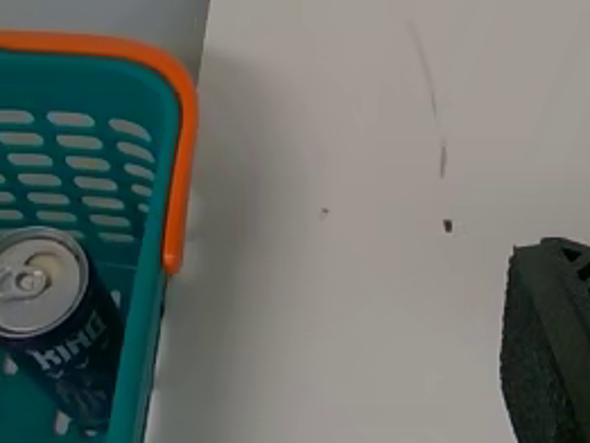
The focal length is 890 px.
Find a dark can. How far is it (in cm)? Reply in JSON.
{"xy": [57, 324], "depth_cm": 38.4}
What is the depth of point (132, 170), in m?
0.48
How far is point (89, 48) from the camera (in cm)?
41.9
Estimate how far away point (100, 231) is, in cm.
54.1
